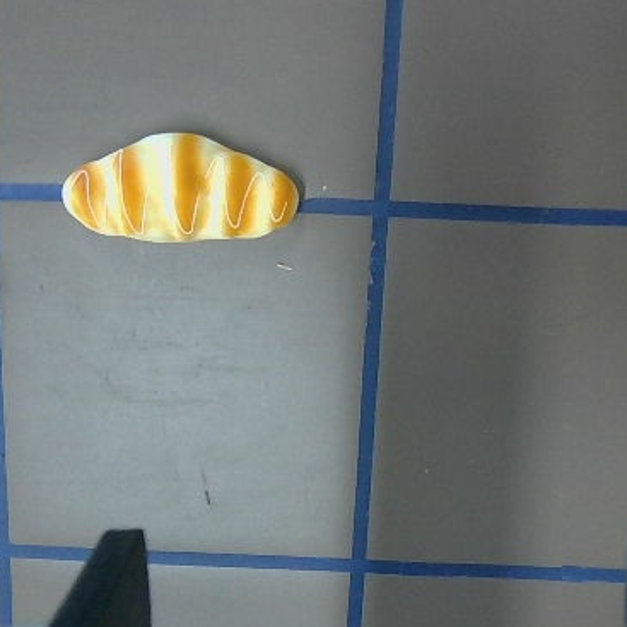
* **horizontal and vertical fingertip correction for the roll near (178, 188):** Left: 0.106 m, up: 0.066 m.
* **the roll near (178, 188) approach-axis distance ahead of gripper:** 0.319 m.
